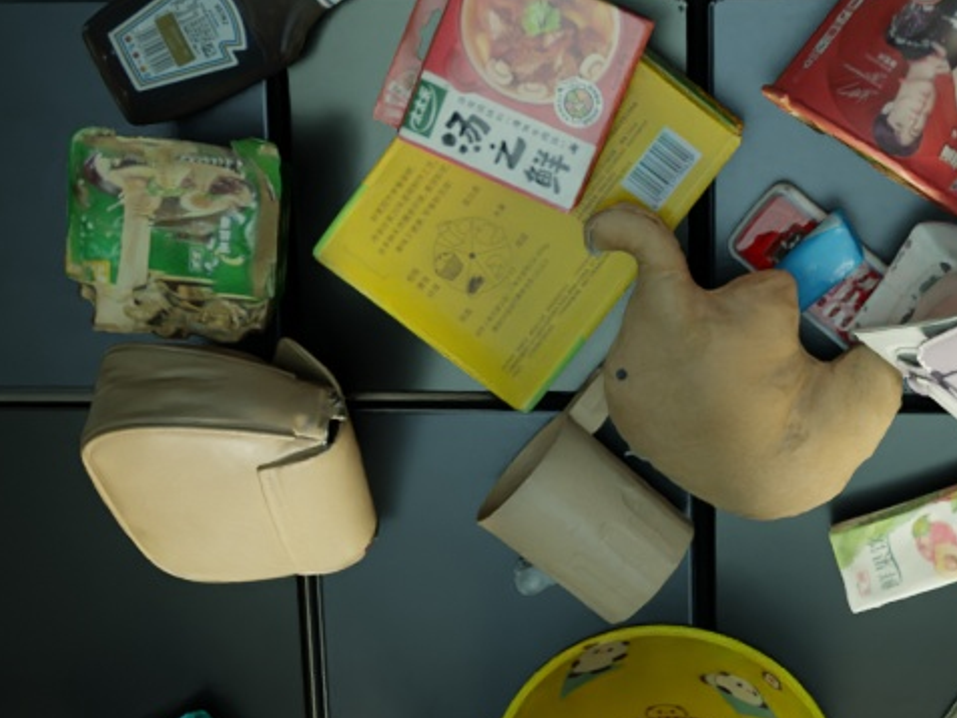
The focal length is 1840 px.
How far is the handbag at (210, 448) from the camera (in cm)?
105.3
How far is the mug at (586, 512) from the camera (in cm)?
110.0
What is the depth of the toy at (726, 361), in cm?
104.3
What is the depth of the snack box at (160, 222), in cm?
105.8
